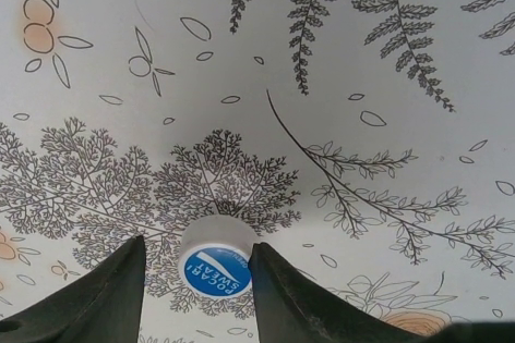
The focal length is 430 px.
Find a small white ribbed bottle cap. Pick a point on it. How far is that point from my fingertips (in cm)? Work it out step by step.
Where the fingertips would meet: at (197, 249), depth ≈ 14.9 cm
Small white ribbed bottle cap: at (218, 242), depth ≈ 14.5 cm
Forward = object depth - fingertip depth = 14.5 - 14.9 = -0.4 cm
Right of the fingertips ≈ 0.7 cm
Down from the fingertips ≈ -0.3 cm
Straight-line distance = √(forward² + right² + down²) = √((-0.4)² + 0.7² + (-0.3)²) = 0.9 cm
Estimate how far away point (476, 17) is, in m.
0.112
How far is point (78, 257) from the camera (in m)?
0.180
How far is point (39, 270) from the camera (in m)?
0.187
